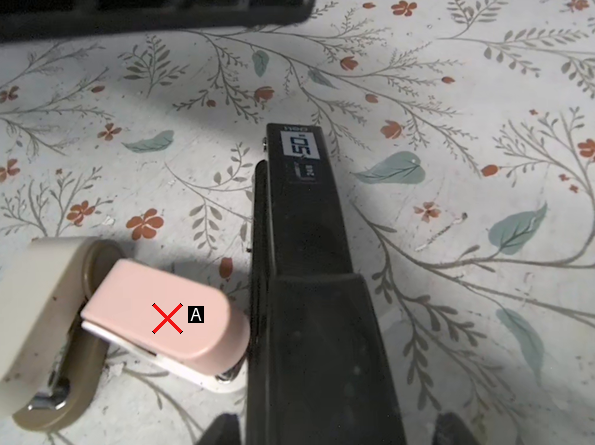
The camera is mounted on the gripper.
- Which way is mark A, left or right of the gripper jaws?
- Left.
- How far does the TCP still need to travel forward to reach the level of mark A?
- Approximately 37 millimetres.
